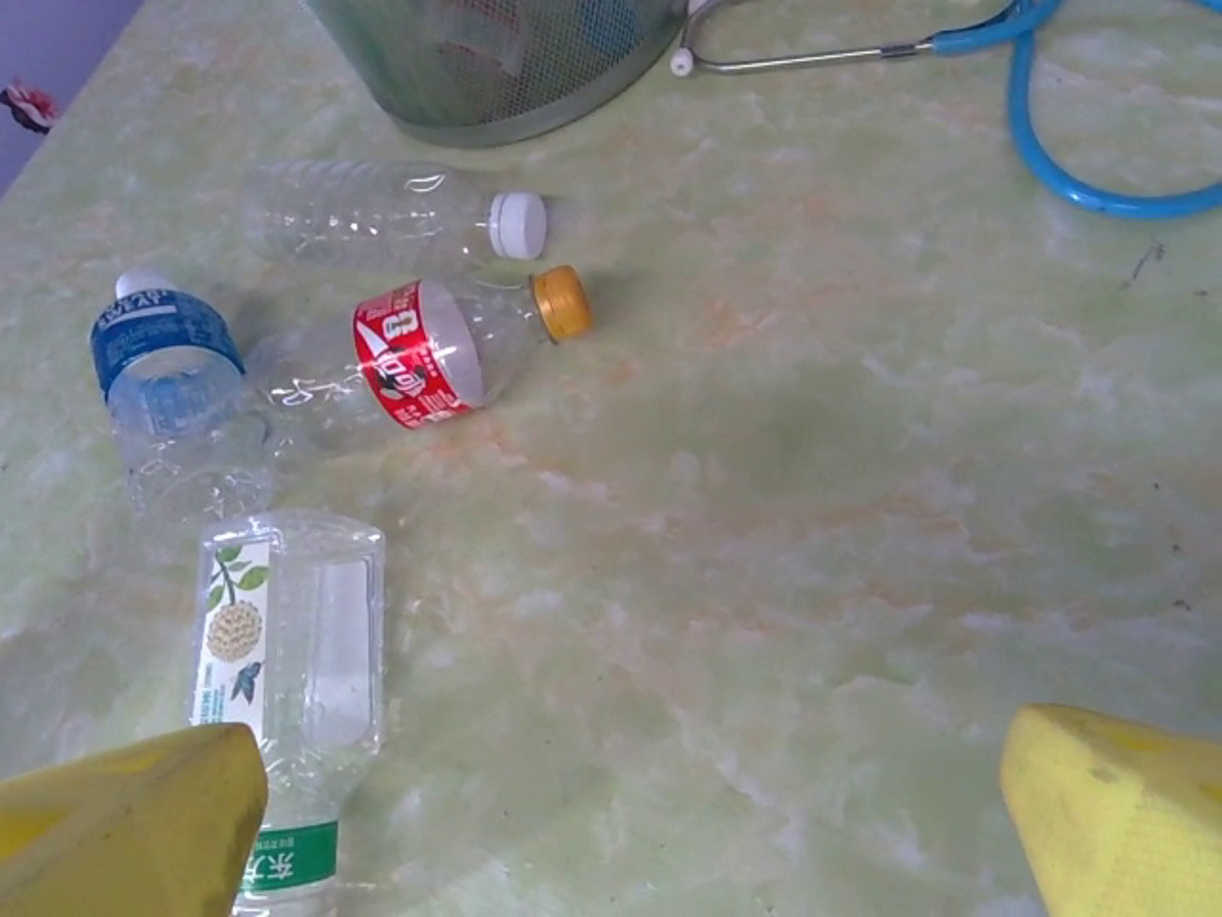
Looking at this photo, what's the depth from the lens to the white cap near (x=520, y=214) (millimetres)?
355 mm
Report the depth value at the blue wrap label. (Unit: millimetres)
355 mm
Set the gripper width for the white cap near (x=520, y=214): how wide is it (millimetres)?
30 mm
